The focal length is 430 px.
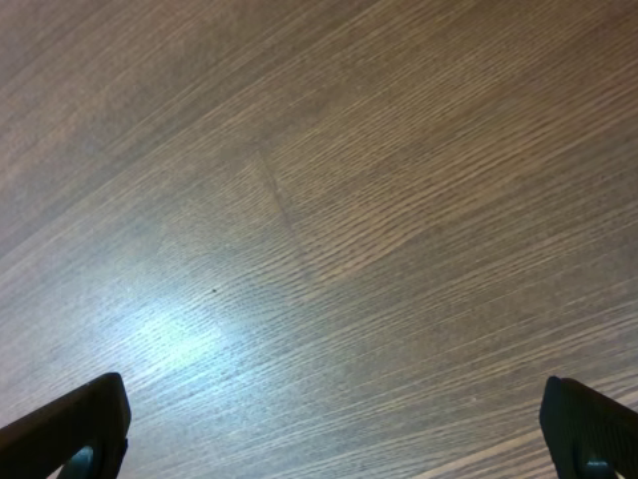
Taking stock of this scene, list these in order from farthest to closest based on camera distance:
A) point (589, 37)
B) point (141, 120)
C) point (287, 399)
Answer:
point (141, 120), point (287, 399), point (589, 37)

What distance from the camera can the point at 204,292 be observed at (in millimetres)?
298

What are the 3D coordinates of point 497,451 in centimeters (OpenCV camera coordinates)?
(9.7, 11.5, 22.7)

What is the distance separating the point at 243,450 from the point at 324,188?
0.177m

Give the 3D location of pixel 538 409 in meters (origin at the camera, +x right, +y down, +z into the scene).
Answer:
(0.116, 0.090, 0.221)

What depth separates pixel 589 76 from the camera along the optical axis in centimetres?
21.8

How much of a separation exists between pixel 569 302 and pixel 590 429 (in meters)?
0.164

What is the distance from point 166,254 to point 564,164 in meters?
0.259

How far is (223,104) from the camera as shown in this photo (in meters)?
0.299

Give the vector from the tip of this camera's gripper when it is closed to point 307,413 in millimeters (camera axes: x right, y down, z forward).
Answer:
(-12, 73, 173)

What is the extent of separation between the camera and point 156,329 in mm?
311

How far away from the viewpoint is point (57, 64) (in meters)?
0.358

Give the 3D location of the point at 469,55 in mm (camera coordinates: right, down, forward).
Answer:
(87, -106, 241)

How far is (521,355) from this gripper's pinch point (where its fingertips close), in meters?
0.168

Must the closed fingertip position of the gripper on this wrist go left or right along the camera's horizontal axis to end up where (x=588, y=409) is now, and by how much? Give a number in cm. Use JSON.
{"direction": "right", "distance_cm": 4.4}

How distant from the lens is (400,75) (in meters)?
0.255

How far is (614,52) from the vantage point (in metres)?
0.214

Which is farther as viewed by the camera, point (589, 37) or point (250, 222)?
point (250, 222)

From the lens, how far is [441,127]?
9.65 inches

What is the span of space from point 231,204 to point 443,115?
0.481 feet

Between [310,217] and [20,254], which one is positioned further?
[20,254]

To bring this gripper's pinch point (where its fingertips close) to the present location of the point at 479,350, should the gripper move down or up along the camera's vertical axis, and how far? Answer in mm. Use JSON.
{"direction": "down", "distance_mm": 27}

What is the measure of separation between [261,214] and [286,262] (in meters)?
0.036

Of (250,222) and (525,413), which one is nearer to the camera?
(525,413)

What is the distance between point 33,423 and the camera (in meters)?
0.071

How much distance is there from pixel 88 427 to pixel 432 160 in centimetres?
21.3

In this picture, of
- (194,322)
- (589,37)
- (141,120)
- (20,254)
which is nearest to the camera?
(589,37)
